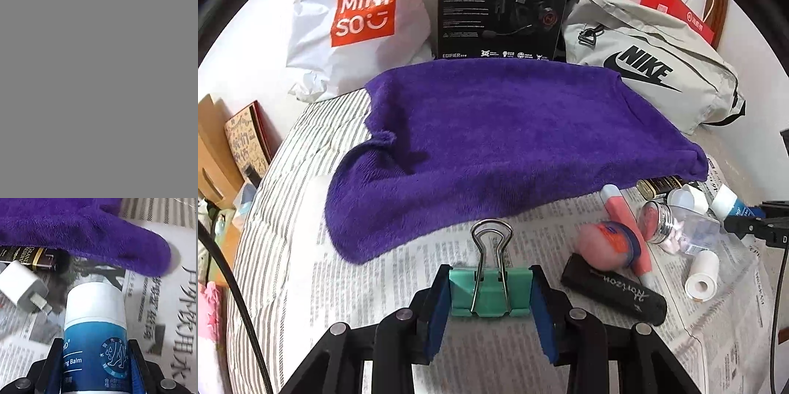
pixel (145, 377) distance from viewpoint: 7.8 cm
pixel (56, 206) minus the blue balm stick located at (95, 353) depth: 9.9 cm
pixel (57, 233) depth (from camera): 14.7 cm
